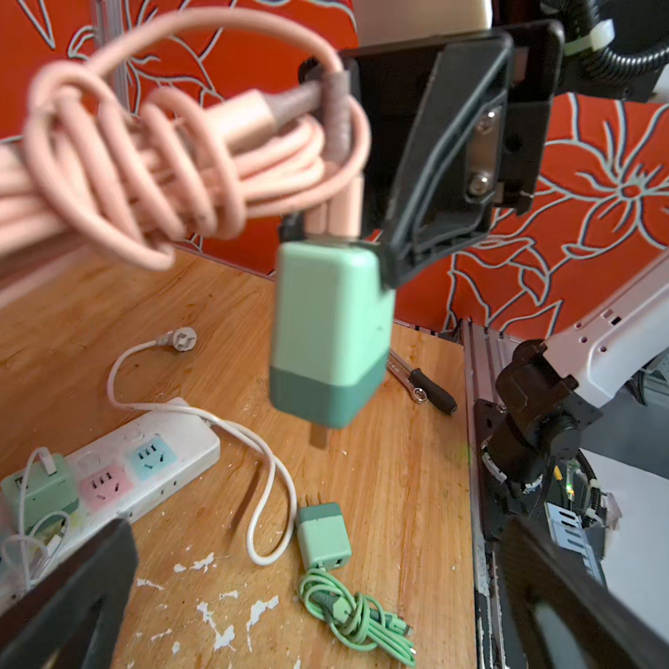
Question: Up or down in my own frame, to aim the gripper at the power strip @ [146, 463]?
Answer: down

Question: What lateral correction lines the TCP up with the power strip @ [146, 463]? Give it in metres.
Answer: left 0.158

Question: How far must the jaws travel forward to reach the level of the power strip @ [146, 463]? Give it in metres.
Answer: 0.199

